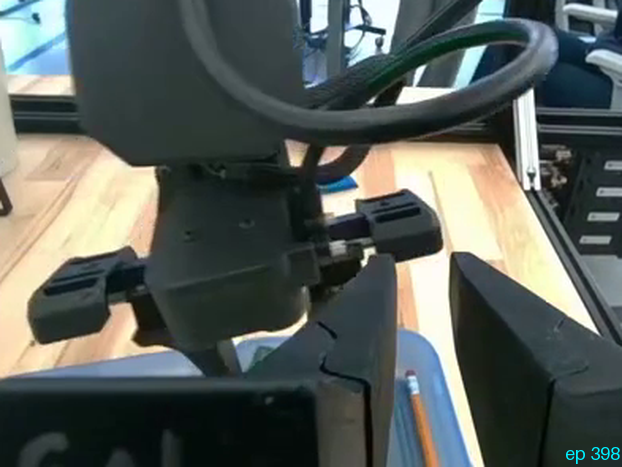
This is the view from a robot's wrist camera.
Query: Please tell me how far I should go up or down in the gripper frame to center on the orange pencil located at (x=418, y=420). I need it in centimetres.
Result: down: 18.9 cm
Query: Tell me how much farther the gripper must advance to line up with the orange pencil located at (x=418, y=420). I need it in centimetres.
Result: 15.2 cm
